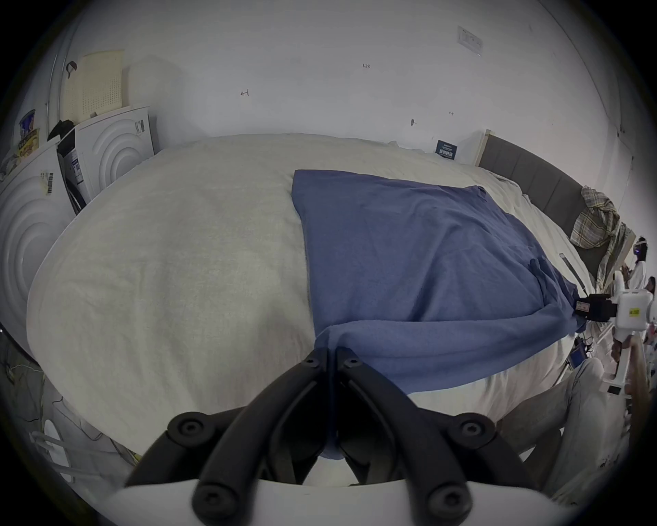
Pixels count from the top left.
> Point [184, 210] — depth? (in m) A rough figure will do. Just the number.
0.26
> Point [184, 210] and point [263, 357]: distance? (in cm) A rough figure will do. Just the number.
28
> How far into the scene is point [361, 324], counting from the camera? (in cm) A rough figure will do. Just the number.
13
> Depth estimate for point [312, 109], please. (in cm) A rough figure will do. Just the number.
84
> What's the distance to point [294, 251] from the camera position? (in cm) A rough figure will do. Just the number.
22
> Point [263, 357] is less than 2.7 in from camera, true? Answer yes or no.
no
